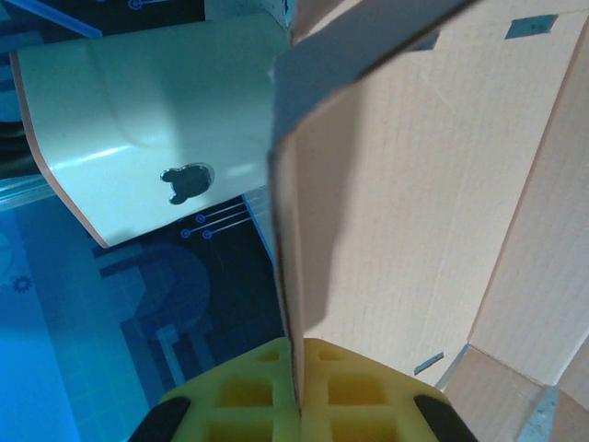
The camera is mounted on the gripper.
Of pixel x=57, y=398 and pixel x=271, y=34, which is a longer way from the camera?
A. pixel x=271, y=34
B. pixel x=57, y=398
B
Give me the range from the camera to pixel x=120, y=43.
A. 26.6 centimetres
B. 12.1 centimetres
A
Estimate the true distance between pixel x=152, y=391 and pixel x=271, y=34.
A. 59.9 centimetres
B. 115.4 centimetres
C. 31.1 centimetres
A
